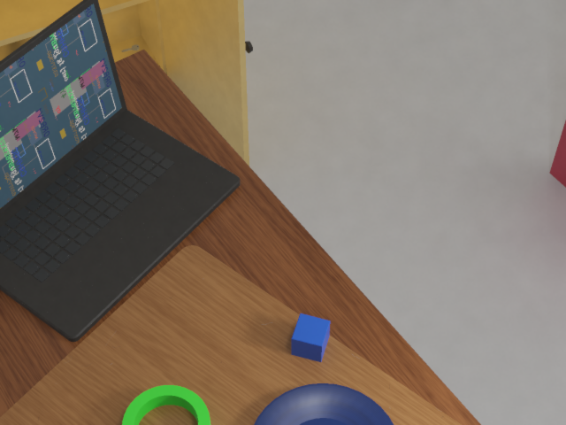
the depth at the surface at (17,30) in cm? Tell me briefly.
Somewhere near 256 centimetres.
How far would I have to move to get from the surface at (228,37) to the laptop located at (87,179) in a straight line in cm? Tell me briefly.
It comes to 91 centimetres.
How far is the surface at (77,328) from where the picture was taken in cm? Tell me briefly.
134 centimetres from the camera.
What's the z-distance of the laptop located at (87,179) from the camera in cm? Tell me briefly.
Roughly 149 centimetres.
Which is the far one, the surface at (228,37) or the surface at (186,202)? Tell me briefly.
The surface at (228,37) is the more distant one.
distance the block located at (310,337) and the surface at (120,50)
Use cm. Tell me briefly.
It's about 179 centimetres.
